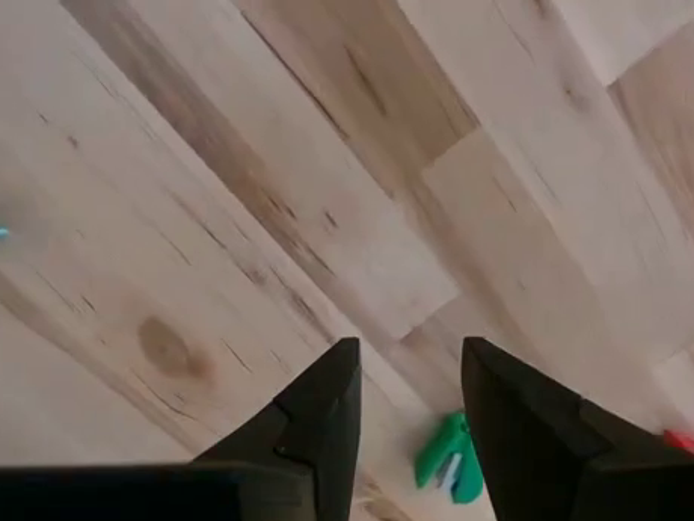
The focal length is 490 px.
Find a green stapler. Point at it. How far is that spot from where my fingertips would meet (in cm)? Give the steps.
Where the fingertips would meet: at (415, 356), depth ≈ 10.9 cm
Green stapler: at (448, 456), depth ≈ 21.1 cm
Forward = object depth − fingertip depth = 21.1 − 10.9 = 10.2 cm
Right of the fingertips ≈ 2.4 cm
Down from the fingertips ≈ 6.1 cm
Straight-line distance = √(forward² + right² + down²) = √(10.2² + 2.4² + 6.1²) = 12.1 cm
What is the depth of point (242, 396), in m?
0.209
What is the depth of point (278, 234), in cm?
18.8
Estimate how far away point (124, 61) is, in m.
0.165
